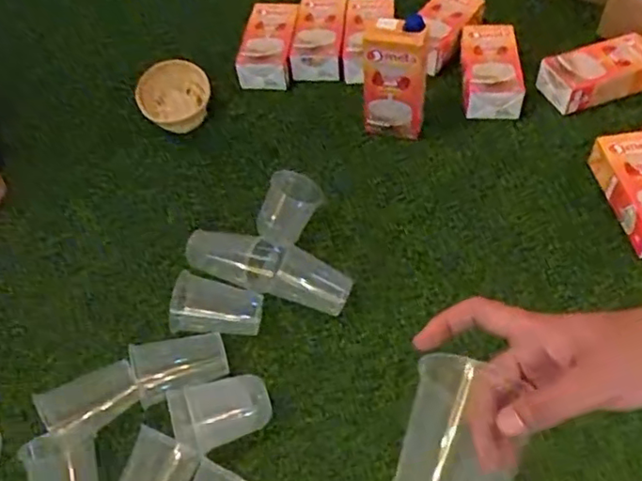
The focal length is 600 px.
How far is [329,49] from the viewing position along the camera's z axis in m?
1.094

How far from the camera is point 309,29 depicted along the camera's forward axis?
112.6 cm

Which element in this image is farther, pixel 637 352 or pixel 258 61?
pixel 258 61

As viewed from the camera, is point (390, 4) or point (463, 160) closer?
point (463, 160)

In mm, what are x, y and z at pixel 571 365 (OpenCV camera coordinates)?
(141, 71, 335)

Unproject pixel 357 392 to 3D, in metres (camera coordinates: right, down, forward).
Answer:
(0.048, 0.198, 0.778)

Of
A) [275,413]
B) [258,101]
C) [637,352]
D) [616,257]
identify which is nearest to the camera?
[637,352]

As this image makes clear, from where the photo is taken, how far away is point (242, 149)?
1.049 meters

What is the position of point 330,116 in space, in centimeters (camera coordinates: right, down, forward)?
(1.7, -22.6, 109.0)

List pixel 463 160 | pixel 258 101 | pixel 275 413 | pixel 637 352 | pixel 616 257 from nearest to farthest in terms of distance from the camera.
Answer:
pixel 637 352 < pixel 275 413 < pixel 616 257 < pixel 463 160 < pixel 258 101

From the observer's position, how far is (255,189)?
103.6cm

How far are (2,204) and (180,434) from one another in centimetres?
55.8

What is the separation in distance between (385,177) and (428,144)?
0.105 metres

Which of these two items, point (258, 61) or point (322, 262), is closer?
point (322, 262)

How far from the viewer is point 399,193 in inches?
36.98

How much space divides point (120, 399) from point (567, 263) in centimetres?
64.0

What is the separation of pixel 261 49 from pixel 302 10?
120mm

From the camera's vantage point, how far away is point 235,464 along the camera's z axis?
2.317 feet

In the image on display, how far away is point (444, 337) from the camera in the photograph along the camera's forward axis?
1.235 feet

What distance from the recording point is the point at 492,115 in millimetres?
1036

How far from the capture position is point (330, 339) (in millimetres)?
821

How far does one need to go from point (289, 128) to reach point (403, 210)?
0.946 ft

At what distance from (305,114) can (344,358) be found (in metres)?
0.488
